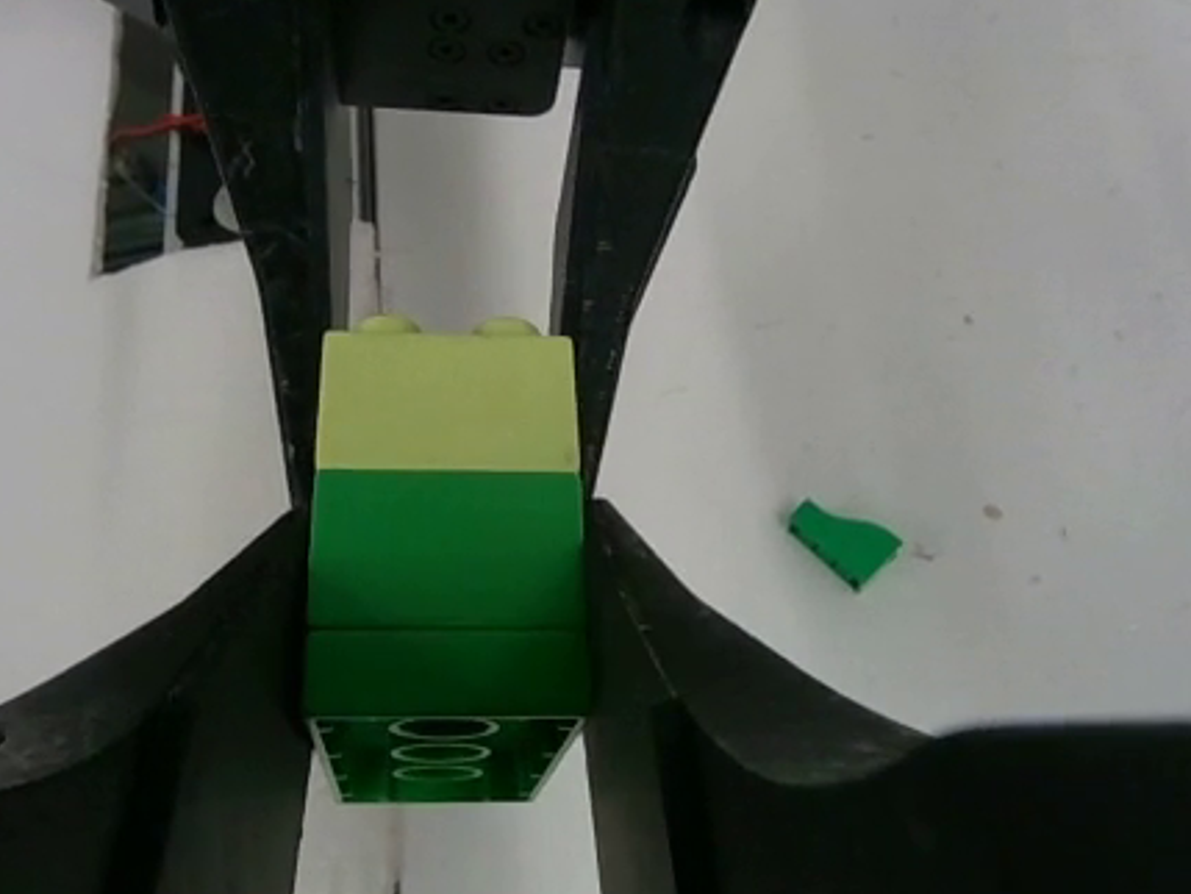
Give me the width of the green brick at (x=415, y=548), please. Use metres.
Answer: 0.018 m
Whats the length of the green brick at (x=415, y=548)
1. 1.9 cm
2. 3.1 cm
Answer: 2
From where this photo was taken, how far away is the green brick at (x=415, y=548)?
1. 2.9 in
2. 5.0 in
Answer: 2
